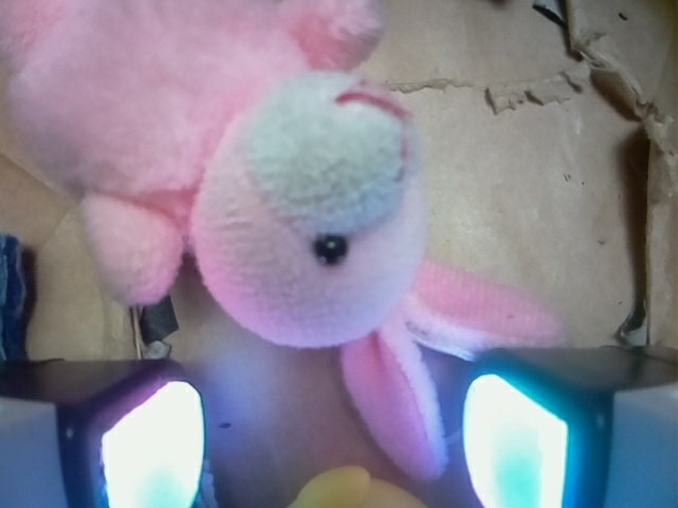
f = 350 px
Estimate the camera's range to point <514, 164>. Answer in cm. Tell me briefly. Point <514, 164> is at a depth of 7.7 cm.
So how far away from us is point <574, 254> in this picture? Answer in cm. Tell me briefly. The camera's distance to point <574, 254> comes out to 7.7 cm.
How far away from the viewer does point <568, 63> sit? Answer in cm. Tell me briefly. Point <568, 63> appears at a camera distance of 8.2 cm.
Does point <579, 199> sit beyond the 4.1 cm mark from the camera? yep
